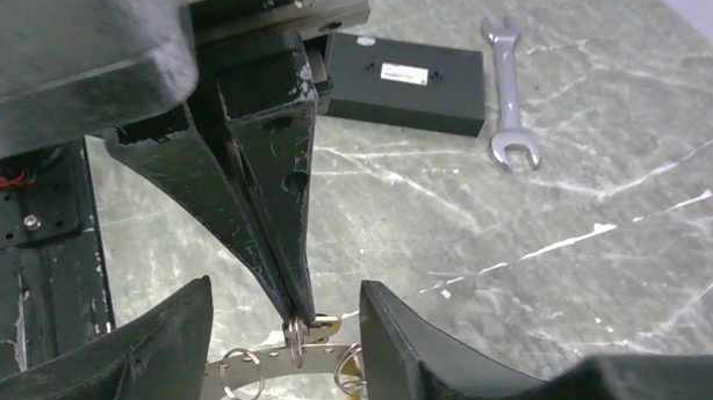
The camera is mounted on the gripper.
**Does dragging the silver spanner leftward take it away from the middle of the image?
1. no
2. yes**
1

**Which thirds line could the silver spanner reach without crossing the centre of the frame: right or left?
1. left
2. right**
2

